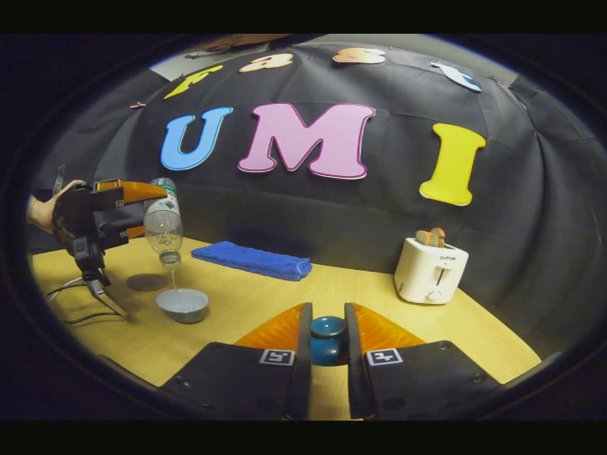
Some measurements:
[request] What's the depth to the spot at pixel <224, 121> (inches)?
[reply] Close to 22.6 in.
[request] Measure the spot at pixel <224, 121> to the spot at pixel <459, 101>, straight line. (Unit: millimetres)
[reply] Around 799 mm, point to point.
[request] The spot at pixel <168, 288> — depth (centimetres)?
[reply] It's 32.4 cm away.
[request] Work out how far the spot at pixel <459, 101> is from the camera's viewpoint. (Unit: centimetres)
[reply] Depth: 37.7 cm.
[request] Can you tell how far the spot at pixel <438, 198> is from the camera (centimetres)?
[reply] About 43.5 cm.
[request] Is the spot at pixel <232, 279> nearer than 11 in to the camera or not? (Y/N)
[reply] N
